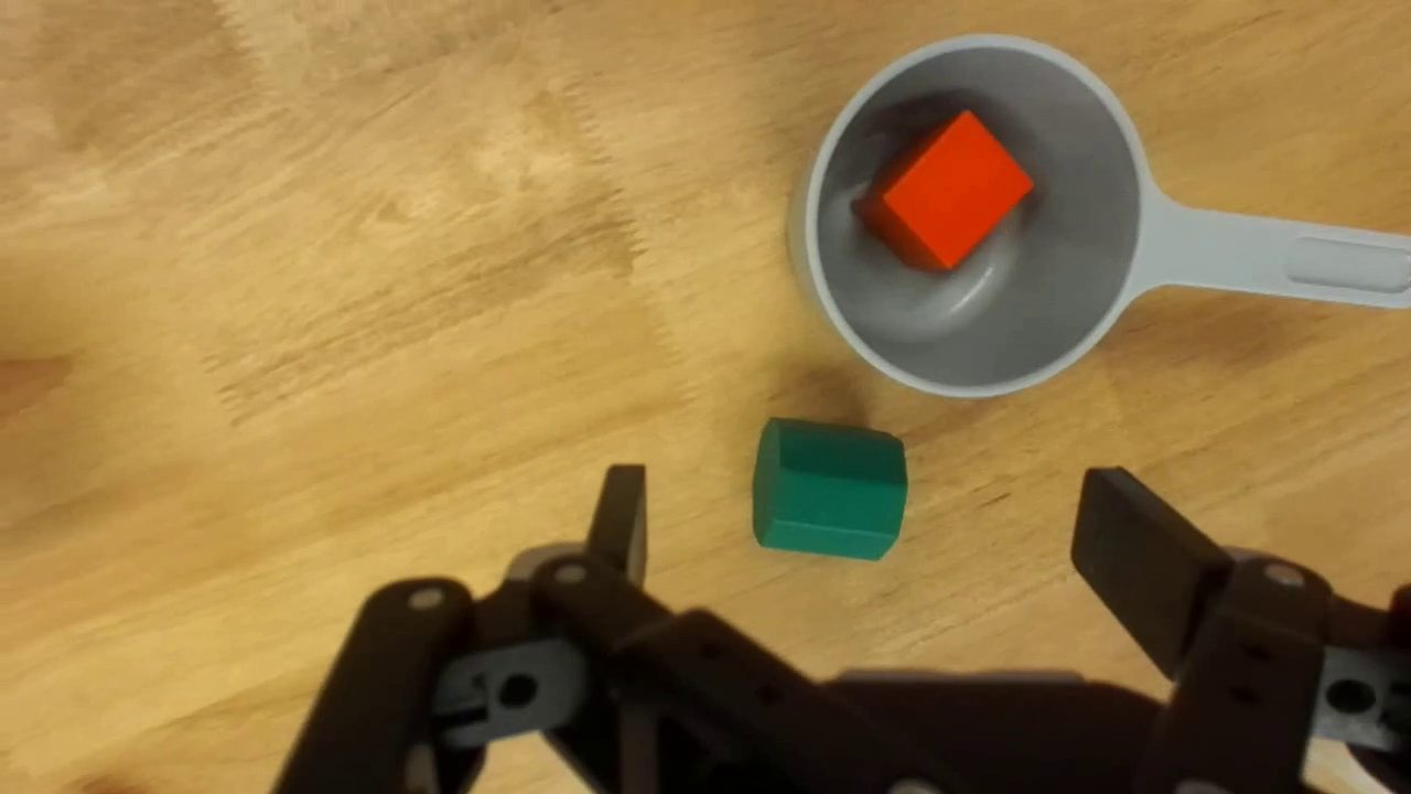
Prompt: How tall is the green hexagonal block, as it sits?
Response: 1.5 in

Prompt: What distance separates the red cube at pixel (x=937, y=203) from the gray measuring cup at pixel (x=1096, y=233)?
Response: 1.7 in

